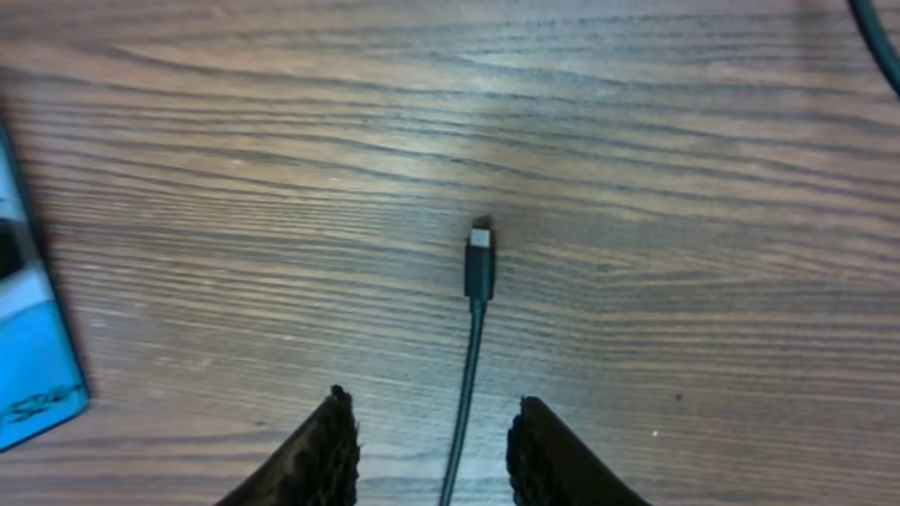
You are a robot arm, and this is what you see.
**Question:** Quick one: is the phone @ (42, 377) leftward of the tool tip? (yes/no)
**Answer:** Yes.

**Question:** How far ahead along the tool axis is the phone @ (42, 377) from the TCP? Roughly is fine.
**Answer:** 0.09 metres.

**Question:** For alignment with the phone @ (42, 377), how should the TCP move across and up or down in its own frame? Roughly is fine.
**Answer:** Left by 0.19 metres, down by 0.07 metres.

